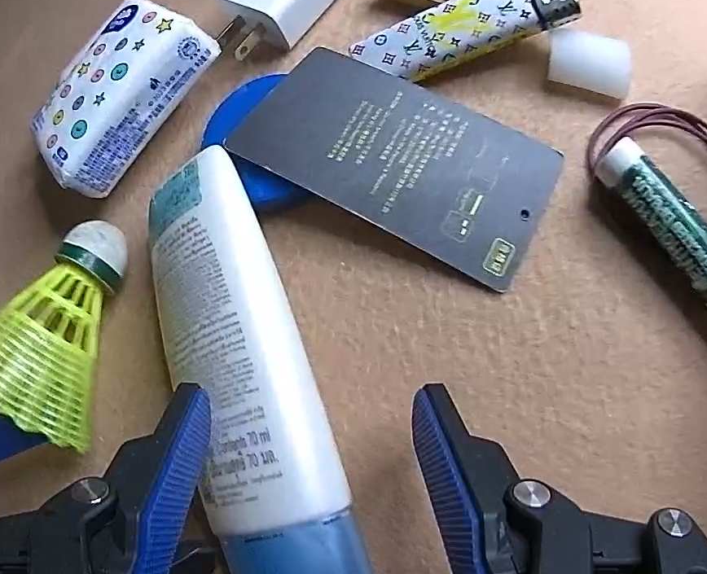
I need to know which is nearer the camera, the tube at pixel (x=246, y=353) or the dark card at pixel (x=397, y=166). the tube
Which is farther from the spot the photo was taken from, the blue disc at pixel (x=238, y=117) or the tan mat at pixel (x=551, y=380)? The blue disc is further.
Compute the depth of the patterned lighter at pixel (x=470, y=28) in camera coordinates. 14.5 centimetres, roughly.
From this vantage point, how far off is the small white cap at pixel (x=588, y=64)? 14.0 centimetres or so.
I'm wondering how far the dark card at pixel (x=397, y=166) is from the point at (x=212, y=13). roughly 12.7 centimetres
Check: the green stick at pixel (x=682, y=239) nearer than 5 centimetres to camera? no
